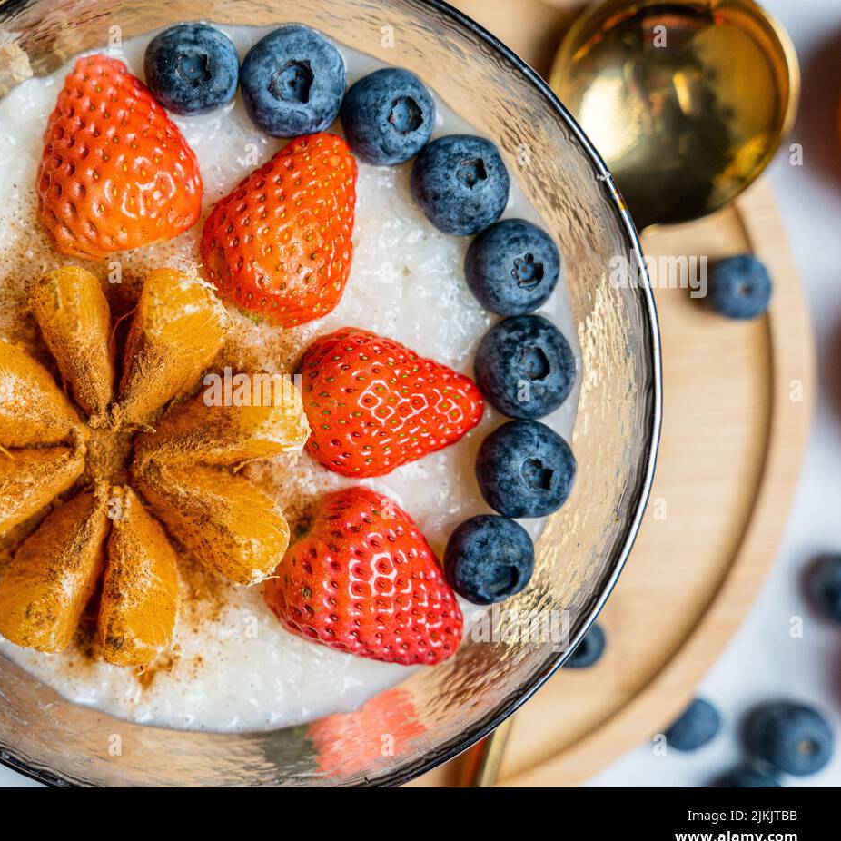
the red strawberry near <112, 165>, width
=> around 2.7 cm
Guess how far the red strawberry near <112, 165> is from the lens.
=> around 21.3 cm
Planning a pinch grasp on the tangerine segment near <137, 585>: how wide is it?
=> around 1.2 cm
Sanity check: how long is the tangerine segment near <137, 585> really?
=> around 3.0 cm
How much is the width of the blueberry near <292, 82>?
=> around 1.8 cm
Looking at this photo, what's the depth of the blueberry near <292, 82>?
=> around 22.2 cm
Report the depth value at the tangerine segment near <137, 585>.
=> around 21.3 cm
Straight-line distance, the tangerine segment near <137, 585> to the blueberry near <292, 82>?
=> around 9.1 cm
